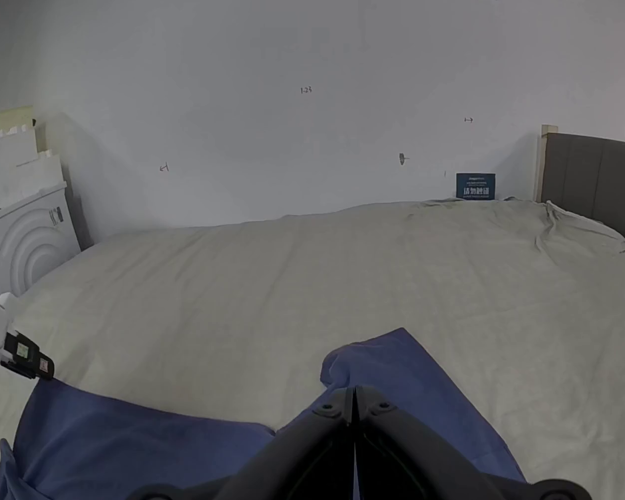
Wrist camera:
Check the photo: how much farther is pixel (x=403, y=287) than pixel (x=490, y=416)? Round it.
26 cm
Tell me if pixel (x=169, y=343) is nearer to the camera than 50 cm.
Yes
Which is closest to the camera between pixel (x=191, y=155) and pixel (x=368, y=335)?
Pixel (x=368, y=335)
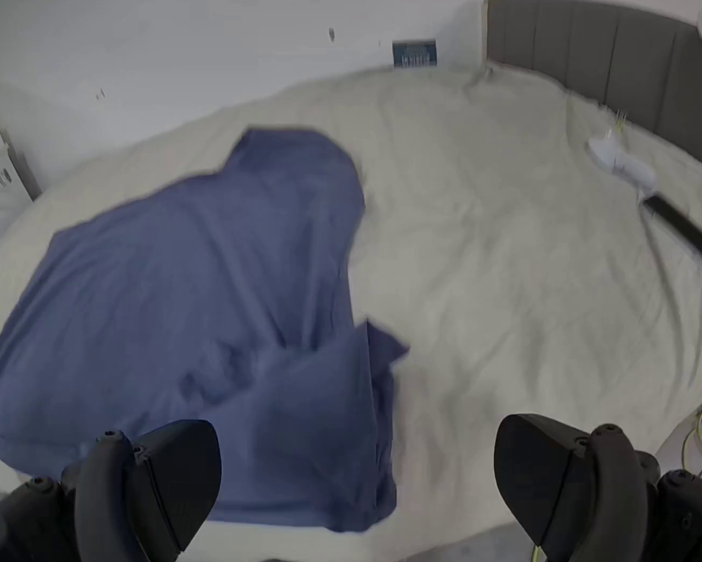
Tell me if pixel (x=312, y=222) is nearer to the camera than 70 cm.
Yes
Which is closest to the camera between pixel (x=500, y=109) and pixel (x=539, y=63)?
Pixel (x=500, y=109)
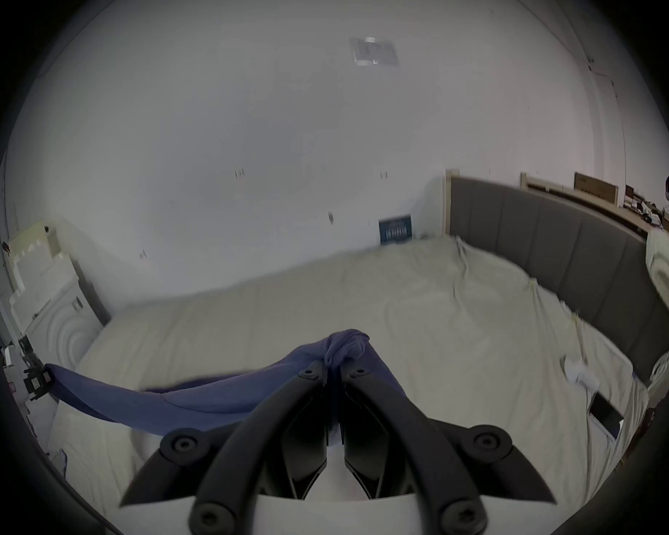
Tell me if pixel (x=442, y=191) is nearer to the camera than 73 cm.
No
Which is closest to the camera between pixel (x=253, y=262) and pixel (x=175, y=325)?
Pixel (x=175, y=325)
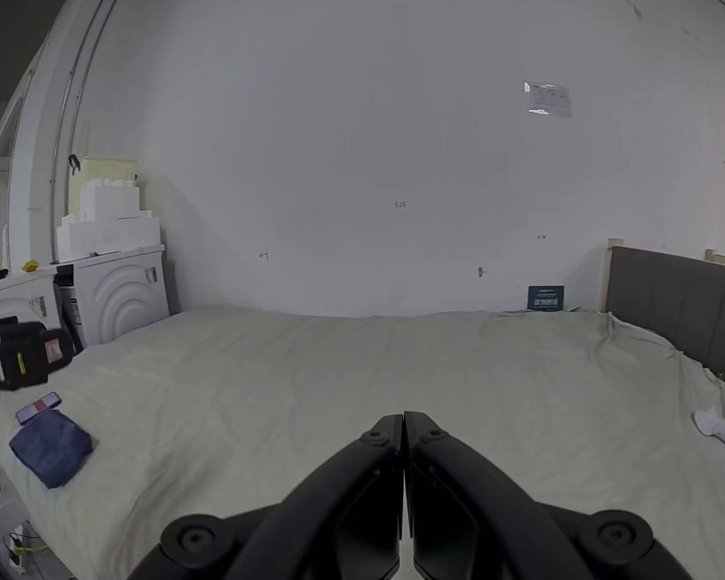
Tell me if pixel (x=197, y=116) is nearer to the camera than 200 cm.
Yes
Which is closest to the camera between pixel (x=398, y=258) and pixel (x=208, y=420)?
Pixel (x=208, y=420)
